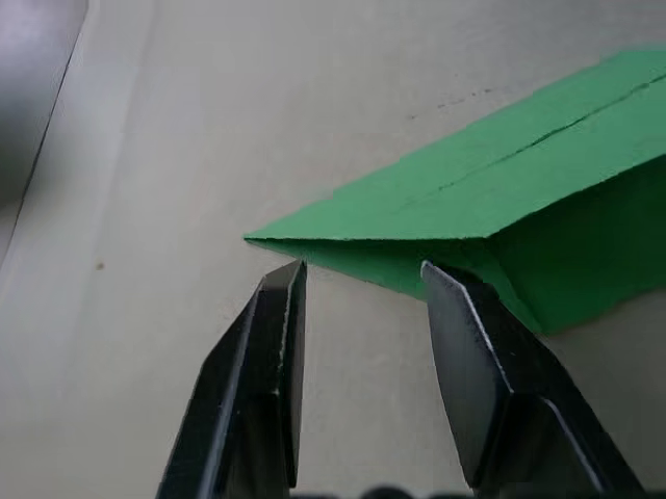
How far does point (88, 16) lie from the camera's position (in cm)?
27.0

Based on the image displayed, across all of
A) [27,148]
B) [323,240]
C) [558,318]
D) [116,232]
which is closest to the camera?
[558,318]

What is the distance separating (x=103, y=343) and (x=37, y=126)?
0.160m

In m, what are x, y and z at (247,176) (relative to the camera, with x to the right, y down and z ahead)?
(-0.035, -0.030, 0.169)

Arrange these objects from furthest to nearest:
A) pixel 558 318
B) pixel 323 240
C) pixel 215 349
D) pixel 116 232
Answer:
pixel 116 232 > pixel 323 240 > pixel 558 318 > pixel 215 349

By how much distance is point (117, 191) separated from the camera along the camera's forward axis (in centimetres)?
19.4

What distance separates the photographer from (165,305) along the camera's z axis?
0.158m

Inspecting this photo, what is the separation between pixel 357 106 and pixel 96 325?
0.139 meters

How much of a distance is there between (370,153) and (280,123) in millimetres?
45

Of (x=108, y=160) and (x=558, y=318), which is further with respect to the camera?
(x=108, y=160)

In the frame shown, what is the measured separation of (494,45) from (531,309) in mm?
106

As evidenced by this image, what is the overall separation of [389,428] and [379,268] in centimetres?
4.8

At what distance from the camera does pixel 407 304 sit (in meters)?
0.127

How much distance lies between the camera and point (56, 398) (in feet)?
0.522

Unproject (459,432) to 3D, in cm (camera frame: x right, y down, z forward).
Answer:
(2.3, 3.4, 7.5)

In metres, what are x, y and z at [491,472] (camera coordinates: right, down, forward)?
(0.025, 0.036, 0.065)

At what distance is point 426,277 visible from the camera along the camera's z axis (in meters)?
0.100

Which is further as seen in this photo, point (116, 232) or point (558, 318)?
point (116, 232)

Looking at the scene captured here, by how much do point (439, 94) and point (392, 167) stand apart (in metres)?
0.036

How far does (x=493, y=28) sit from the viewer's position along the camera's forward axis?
16.0 centimetres

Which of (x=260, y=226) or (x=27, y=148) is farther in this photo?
(x=27, y=148)

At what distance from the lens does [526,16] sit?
158 millimetres

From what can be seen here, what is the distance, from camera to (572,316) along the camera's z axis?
10.9 cm
